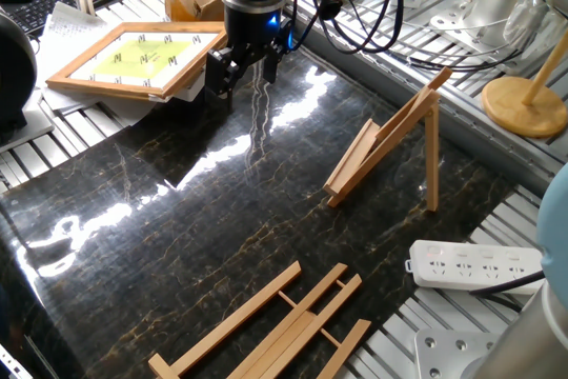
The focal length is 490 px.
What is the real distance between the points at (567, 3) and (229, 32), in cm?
38.6
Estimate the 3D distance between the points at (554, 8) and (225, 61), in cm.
37.5
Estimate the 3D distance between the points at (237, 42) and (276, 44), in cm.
11.1
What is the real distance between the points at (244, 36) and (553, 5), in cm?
35.1
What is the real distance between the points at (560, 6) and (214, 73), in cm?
40.1
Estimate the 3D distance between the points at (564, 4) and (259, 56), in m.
0.396
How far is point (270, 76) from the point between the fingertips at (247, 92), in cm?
4.4
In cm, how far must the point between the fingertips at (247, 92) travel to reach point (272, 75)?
4.7
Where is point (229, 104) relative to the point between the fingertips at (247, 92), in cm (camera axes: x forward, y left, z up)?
-3.2, 2.7, -2.5
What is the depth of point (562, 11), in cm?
36.5
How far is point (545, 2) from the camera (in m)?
0.377
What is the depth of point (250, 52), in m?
0.661
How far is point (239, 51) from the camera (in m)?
0.654
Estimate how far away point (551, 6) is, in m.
0.374
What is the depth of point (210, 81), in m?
0.679
